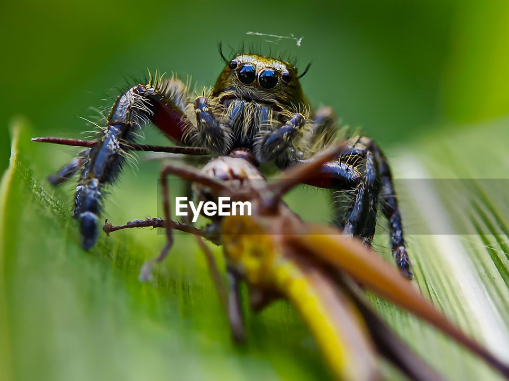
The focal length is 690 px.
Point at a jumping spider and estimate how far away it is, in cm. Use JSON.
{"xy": [239, 124], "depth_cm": 3.7}
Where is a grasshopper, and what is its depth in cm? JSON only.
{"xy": [324, 287], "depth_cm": 2.4}
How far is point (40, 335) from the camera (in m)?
0.023
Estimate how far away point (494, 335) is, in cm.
2.8
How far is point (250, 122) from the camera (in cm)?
3.7
